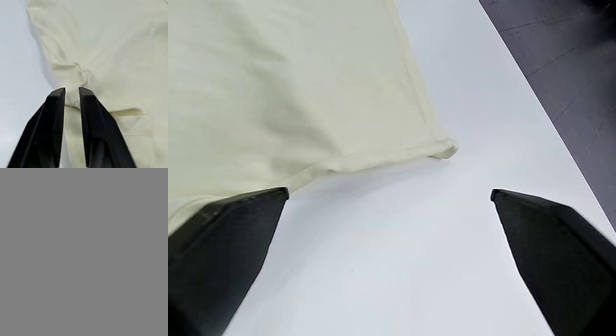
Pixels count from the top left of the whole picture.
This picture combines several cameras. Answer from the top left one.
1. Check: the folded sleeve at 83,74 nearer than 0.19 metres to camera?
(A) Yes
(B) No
A
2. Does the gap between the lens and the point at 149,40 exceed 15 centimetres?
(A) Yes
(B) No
A
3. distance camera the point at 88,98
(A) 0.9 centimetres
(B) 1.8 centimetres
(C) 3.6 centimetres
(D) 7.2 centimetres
D
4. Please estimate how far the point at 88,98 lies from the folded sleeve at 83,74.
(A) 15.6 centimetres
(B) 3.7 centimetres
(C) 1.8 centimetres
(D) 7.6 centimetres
D
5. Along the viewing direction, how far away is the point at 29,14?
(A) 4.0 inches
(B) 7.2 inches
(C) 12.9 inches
B
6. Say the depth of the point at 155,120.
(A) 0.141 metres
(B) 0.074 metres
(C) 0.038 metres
A
